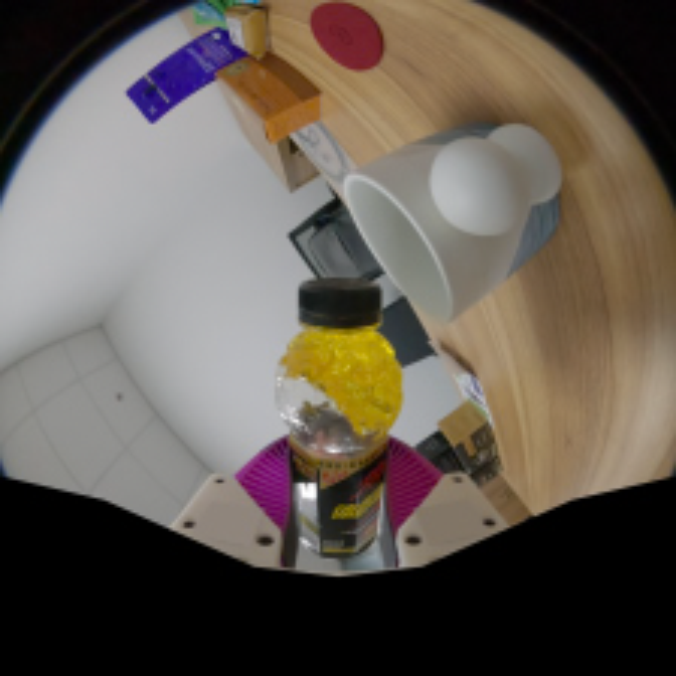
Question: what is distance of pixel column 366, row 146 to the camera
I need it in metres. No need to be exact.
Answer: Around 0.24m.

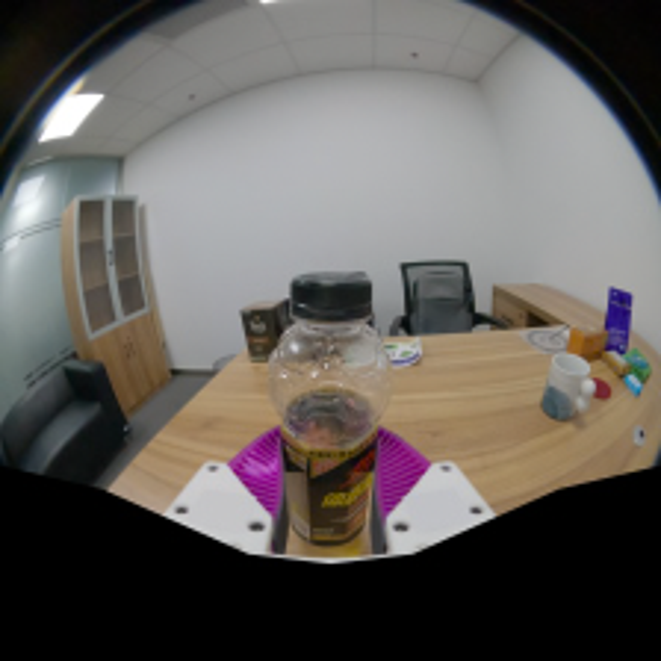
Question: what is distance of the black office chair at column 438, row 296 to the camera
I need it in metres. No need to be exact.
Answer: Around 1.26m.

